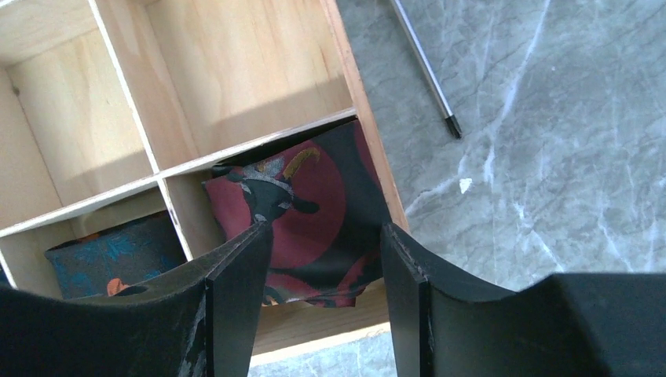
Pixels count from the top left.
Is distance camera to point 434,74 smaller than 40 cm? True or false?
True
Not the pixel distance, the real one: how far is point 616,120 from point 342,51?
16.4 cm
So how far is point 225,49 from point 437,78?
13.0 cm
